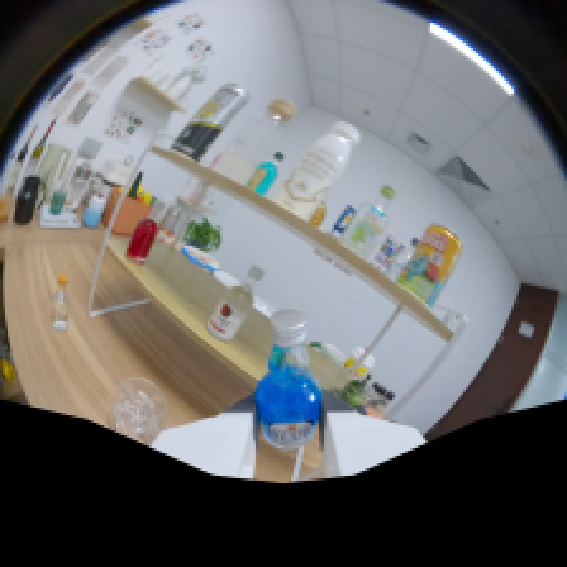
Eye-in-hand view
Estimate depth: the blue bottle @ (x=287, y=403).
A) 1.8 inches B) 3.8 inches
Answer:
B
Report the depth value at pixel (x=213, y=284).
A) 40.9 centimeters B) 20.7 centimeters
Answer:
A
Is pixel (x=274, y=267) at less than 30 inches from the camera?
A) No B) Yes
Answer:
A
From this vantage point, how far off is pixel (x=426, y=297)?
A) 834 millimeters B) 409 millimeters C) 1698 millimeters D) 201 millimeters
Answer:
D
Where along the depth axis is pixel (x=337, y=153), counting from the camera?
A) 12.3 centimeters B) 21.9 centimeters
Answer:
B
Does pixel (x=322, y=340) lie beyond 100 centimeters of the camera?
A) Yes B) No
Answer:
A
